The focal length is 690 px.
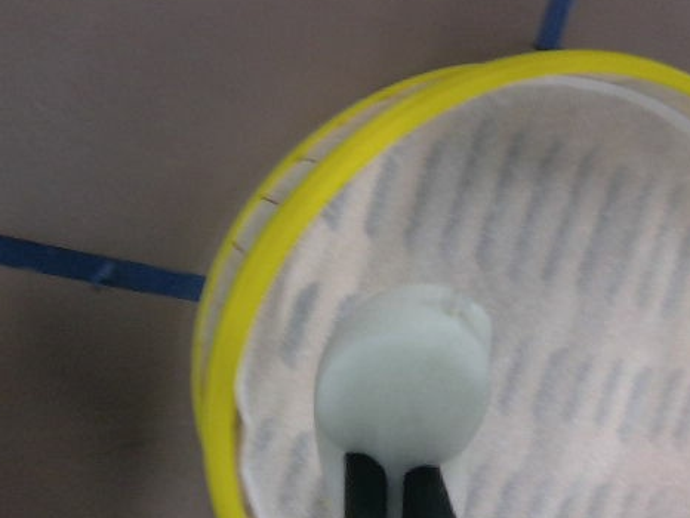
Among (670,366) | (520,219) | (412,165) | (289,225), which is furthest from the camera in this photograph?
(670,366)

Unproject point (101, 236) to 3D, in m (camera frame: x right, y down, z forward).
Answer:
(-0.084, -0.008, 0.236)

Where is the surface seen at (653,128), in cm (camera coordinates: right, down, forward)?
(11.0, -4.7, 24.6)

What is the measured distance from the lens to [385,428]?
0.153 metres

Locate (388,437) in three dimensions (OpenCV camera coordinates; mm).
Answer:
(10, 39, 152)

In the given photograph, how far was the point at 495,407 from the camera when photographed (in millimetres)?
257

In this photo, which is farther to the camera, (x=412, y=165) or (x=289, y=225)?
(x=412, y=165)

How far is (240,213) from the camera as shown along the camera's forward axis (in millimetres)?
243

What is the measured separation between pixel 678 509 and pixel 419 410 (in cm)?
18.2

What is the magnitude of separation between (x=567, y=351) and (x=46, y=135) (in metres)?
0.201

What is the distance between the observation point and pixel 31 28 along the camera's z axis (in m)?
0.221

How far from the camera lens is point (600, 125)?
244 mm

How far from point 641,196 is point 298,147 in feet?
0.423

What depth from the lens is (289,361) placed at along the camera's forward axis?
230 millimetres

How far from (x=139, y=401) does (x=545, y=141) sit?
6.77 inches

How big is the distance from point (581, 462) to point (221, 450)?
14.9cm

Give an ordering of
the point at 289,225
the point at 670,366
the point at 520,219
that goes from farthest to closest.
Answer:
the point at 670,366, the point at 520,219, the point at 289,225

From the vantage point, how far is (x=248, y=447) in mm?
222

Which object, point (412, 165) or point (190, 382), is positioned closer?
point (412, 165)

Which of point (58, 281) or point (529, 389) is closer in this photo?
point (58, 281)

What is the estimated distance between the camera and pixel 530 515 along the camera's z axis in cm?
26.7

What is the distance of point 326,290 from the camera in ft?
0.756

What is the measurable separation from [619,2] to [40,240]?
0.769 ft
